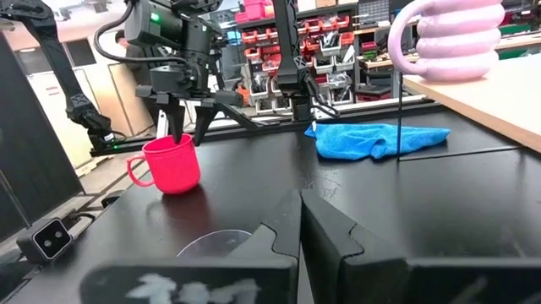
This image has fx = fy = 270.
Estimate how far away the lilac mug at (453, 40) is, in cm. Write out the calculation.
Physical size ≈ 12.0 cm
Edges: (388, 40), (499, 40)
Size in pixels = 499 - 388 = 111 px
Depth = focal length × physical size / size in pixels = 270 × 12.0 / 111 = 29.2 cm
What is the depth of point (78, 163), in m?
3.046
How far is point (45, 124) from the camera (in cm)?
249.8
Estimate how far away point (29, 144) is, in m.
2.328
